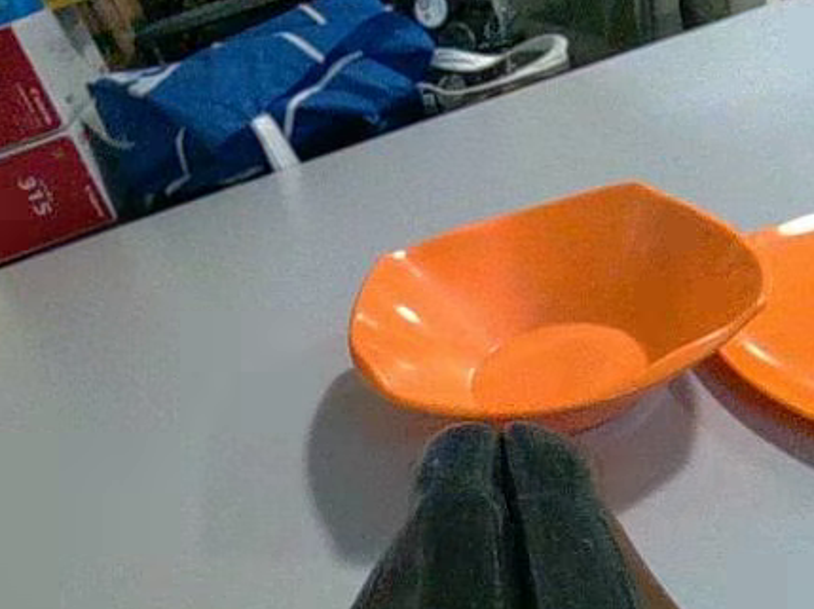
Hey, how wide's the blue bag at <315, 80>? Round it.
0.15 meters
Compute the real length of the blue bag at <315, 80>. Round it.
0.40 meters
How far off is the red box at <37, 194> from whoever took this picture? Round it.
0.83 meters
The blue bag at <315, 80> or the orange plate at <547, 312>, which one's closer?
the orange plate
